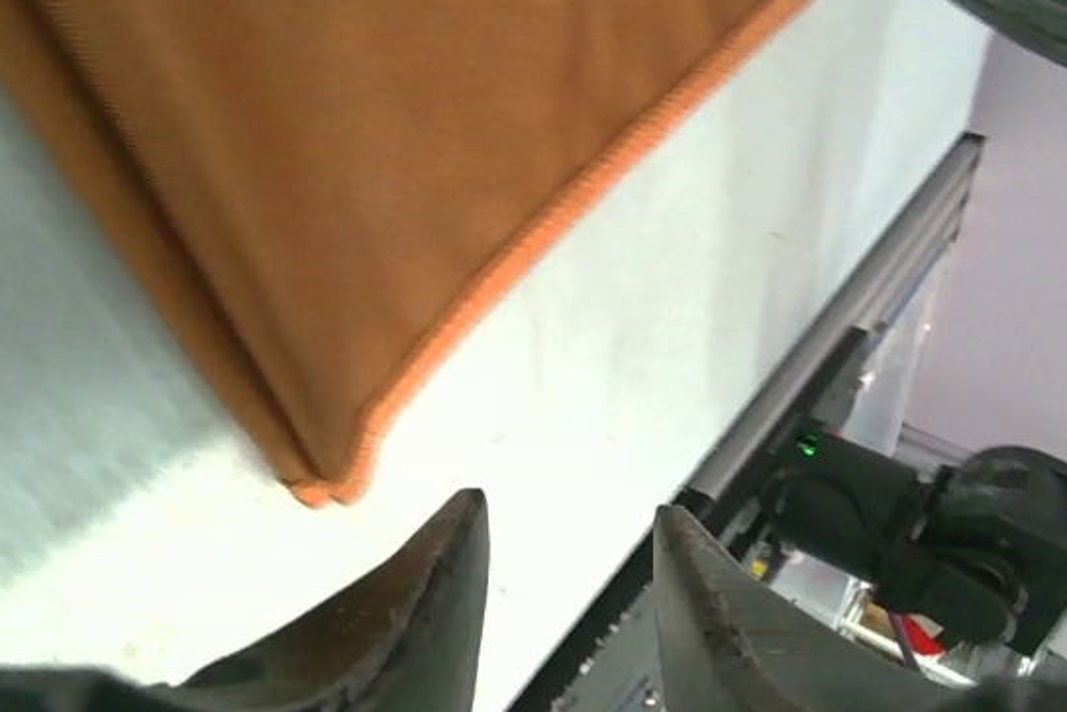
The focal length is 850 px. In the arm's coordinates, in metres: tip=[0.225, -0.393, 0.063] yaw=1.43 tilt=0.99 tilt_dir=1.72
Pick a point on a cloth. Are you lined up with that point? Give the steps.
Cloth: pixel (340, 120)
Spot straight below the gripper: (386, 432)
Offset right in the picture ≈ 0.003 m
Offset up in the picture ≈ 0.061 m
Picture right, in the arm's axes = (cos(yaw), sin(yaw)) = (cos(1.43), sin(1.43)) = (0.140, 0.990)
Picture up, in the arm's axes = (-sin(yaw), cos(yaw)) = (-0.990, 0.140)
Move = offset right * picture right + offset up * picture up = 0.003 * (0.140, 0.990) + 0.061 * (-0.990, 0.140) = (-0.060, 0.012) m
Target = tip + move = (0.225, -0.393) + (-0.060, 0.012) = (0.165, -0.381) m
Distance to move = sqrt((-0.060)^2 + 0.012^2) = 0.061 m
Lined up (within 0.02 m)? 0.061 >= 0.02, so no
